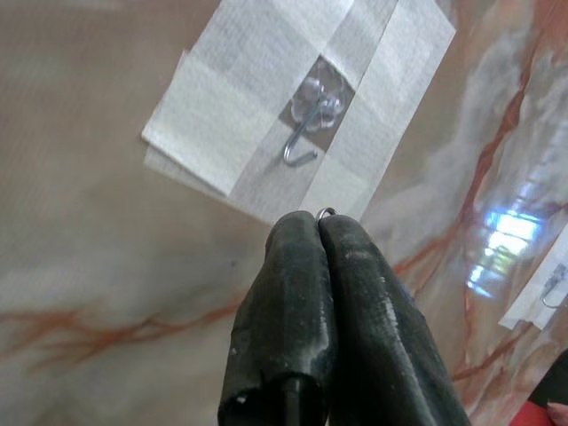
- estimated depth of the spot at pixel (464,18): 6 inches
- the spot at pixel (462,142) camera range: 7 inches
- the spot at pixel (447,114) distance from viewpoint: 7 inches
- the spot at pixel (541,98) distance from viewpoint: 8 inches
